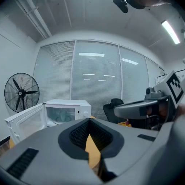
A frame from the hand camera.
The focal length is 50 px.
the spot at (104, 50) minus the cup @ (61, 116) depth: 23.7 inches
Euclidean the cup @ (61, 116)–the spot at (117, 101): 36.5 inches
far object the spot at (58, 79) vs the spot at (124, 113): The spot at (58, 79)
the spot at (116, 44) distance to camera: 43.7 inches
the spot at (59, 119) distance from lens: 20.0 inches
the spot at (60, 62) depth estimate: 38.4 inches
